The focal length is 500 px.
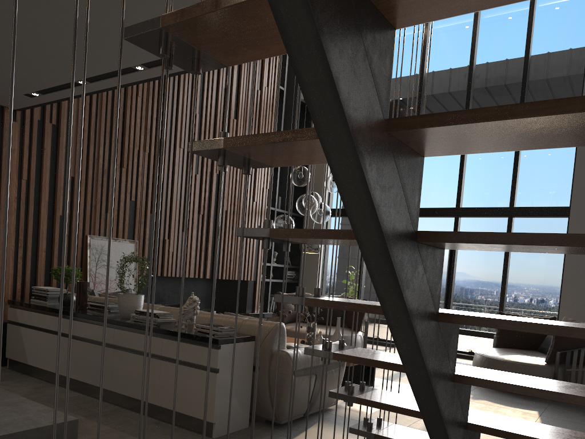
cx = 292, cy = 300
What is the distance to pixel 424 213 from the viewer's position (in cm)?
883

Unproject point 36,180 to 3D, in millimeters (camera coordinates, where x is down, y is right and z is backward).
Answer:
(-1302, -2773, -5425)

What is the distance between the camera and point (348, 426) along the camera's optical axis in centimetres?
231

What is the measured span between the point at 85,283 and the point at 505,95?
720 centimetres

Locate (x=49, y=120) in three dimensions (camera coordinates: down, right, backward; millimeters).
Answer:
(-1964, -2644, -5439)

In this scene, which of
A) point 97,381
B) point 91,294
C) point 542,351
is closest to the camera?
point 97,381

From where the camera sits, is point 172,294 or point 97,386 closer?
point 97,386

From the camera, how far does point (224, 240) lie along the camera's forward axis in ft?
26.1

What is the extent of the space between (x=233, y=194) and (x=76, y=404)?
479 cm

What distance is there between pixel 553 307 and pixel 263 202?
499 centimetres

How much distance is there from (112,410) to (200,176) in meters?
4.39

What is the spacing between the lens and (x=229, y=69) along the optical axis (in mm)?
1448

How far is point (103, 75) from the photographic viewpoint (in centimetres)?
403

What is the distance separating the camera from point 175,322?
13.9 feet

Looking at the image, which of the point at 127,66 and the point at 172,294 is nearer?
the point at 127,66

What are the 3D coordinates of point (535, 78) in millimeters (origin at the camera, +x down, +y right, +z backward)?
(-3525, 3846, -7912)

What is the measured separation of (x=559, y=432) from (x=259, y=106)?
25.0ft

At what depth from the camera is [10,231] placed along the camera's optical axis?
5226 mm

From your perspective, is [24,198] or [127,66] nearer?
[127,66]

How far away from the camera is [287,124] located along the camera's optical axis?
9.68 meters

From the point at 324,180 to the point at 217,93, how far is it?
2.96m

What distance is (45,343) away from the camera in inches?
183

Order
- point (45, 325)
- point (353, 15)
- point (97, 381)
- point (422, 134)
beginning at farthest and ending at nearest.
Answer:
point (45, 325) → point (97, 381) → point (422, 134) → point (353, 15)
